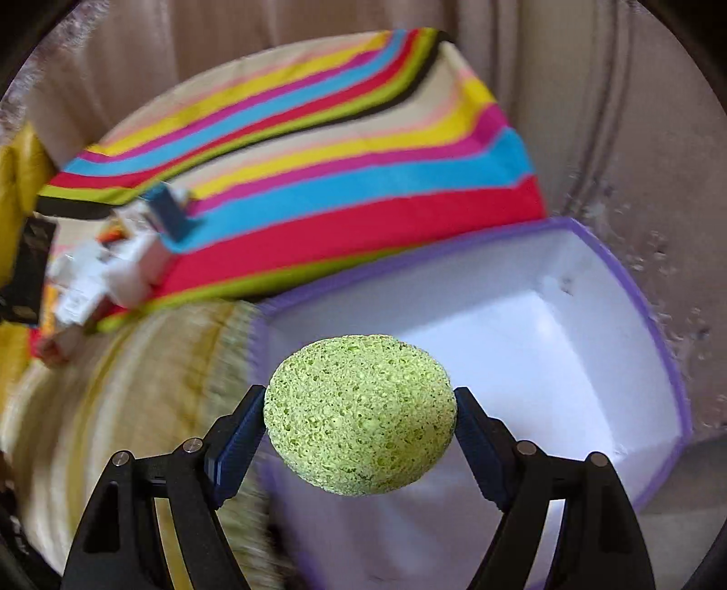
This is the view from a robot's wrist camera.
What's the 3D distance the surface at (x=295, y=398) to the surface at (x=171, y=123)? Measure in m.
~0.73 metres
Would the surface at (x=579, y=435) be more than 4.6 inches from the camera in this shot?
yes
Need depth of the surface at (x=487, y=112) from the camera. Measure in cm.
~26 centimetres
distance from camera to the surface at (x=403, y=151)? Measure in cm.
~29 centimetres
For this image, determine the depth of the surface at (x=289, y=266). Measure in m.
~0.21 metres
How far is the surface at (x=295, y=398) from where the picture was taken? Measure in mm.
~96 millimetres
